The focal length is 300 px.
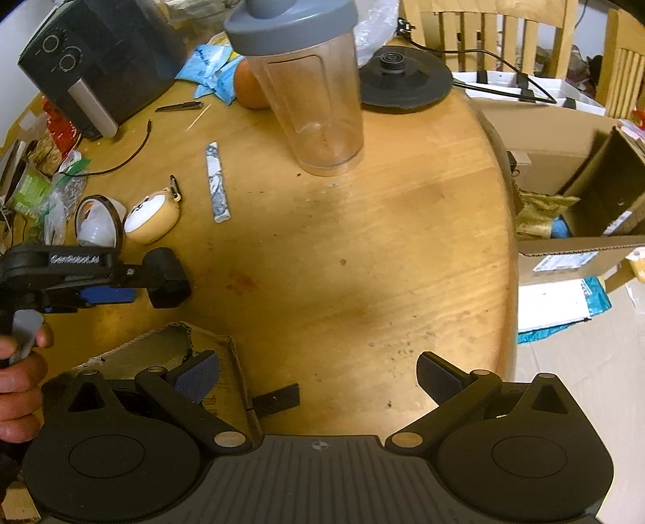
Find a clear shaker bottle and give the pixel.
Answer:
(311, 101)

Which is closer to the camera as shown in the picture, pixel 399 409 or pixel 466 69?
pixel 399 409

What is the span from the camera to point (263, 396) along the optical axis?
0.237 meters

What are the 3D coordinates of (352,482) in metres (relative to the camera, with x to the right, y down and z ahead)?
(0.006, 0.034, 0.043)

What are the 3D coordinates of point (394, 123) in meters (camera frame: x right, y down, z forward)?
(0.082, -0.173, 0.296)

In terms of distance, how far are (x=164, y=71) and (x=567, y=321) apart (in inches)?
35.55

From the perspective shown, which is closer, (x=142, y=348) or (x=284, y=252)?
(x=142, y=348)

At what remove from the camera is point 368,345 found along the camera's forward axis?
23.3cm

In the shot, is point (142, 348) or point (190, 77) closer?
point (142, 348)

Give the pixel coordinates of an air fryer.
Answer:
(101, 57)

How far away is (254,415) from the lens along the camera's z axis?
9.05 inches

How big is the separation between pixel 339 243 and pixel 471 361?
0.150 meters

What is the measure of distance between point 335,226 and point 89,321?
32.8 centimetres

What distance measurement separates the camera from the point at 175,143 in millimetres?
365

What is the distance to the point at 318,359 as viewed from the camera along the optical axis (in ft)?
0.779

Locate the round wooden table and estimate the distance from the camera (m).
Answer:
(363, 250), 0.258 m

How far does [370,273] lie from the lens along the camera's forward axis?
25.1 cm

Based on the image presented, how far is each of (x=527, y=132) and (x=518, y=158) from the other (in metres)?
0.054

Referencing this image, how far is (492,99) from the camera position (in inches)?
13.25

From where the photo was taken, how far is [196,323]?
0.270 metres

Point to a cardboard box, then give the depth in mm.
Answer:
[169,347], 210 mm
